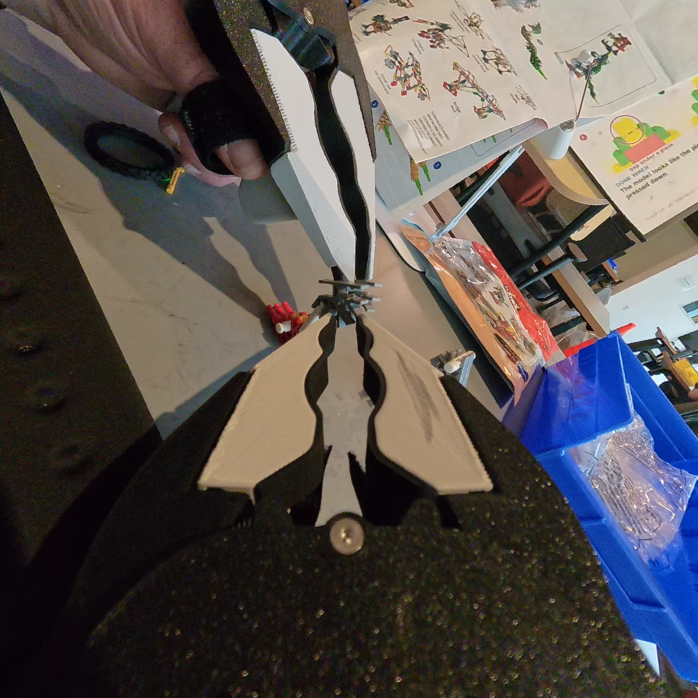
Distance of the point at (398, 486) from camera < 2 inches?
No.
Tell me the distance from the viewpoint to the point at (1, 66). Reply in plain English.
Close to 6.4 inches.
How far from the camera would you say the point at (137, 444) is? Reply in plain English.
The depth is 4.2 inches.
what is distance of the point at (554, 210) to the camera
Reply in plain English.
About 64.8 inches.
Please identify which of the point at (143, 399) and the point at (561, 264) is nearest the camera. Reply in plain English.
The point at (143, 399) is nearer.
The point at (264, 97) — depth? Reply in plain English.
Roughly 4.2 inches from the viewpoint.
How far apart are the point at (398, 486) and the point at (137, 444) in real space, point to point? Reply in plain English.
3.8 inches
